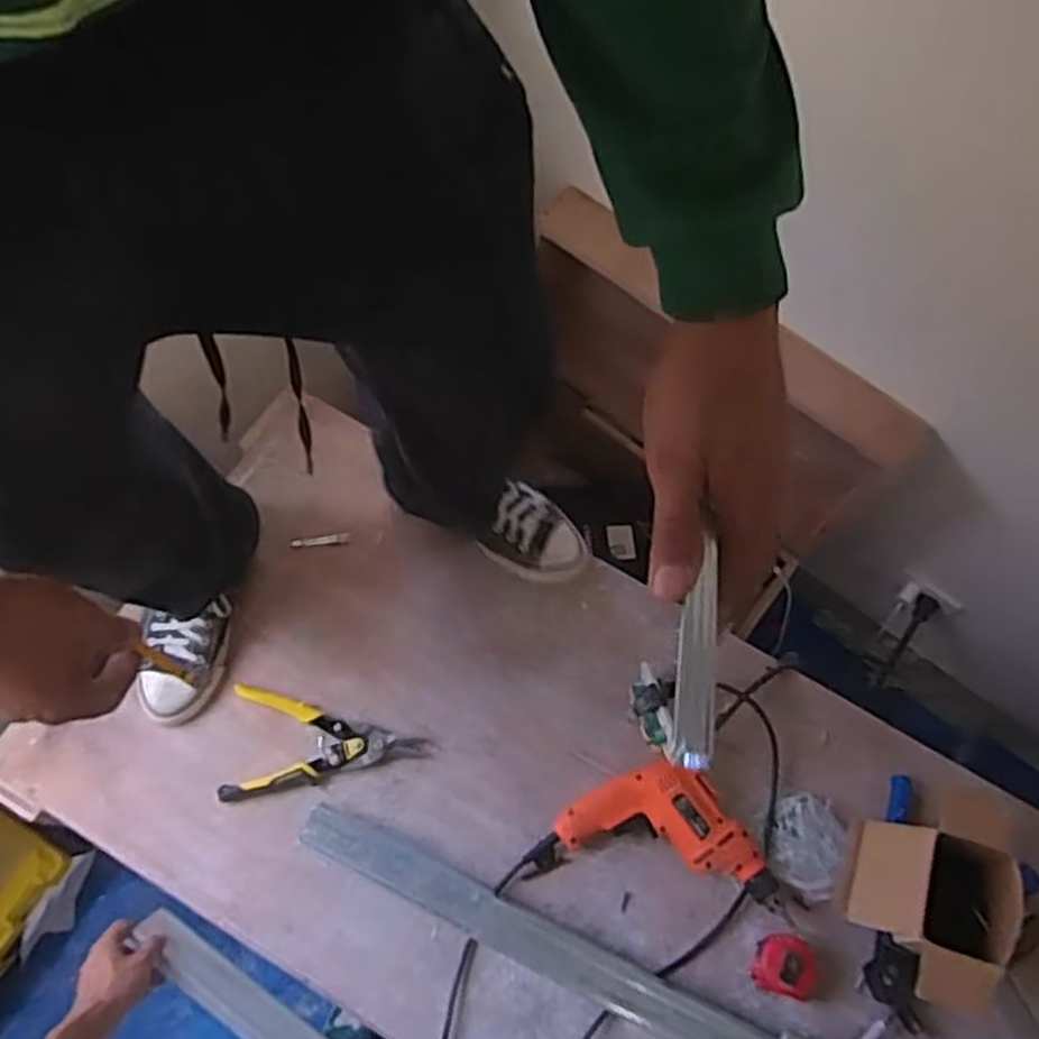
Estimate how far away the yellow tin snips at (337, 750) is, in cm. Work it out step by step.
Endpoints: (217, 795), (431, 744)
Physical size ≈ 26.7 cm
Size in pixels = √((431 - 217)² + (795 - 744)²) = 220 px
Focal length ≈ 870 px
Distance = focal length · physical size / size in pixels = 870 · 26.7 / 220 = 105.6 cm
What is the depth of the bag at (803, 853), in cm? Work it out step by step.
Endpoints: (808, 791), (808, 901)
Physical size ≈ 12.9 cm
Size in pixels = 901 - 791 = 110 px
Distance = focal length · physical size / size in pixels = 870 · 12.9 / 110 = 102.0 cm
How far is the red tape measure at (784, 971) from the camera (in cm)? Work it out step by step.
Endpoints: (750, 967), (818, 967)
Physical size ≈ 7.5 cm
Size in pixels = 818 - 750 = 68 px
Distance = focal length · physical size / size in pixels = 870 · 7.5 / 68 = 96.0 cm
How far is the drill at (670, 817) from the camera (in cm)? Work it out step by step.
Endpoints: (553, 824), (778, 886)
Physical size ≈ 27.5 cm
Size in pixels = √((778 - 553)² + (886 - 824)²) = 233 px
Distance = focal length · physical size / size in pixels = 870 · 27.5 / 233 = 102.7 cm
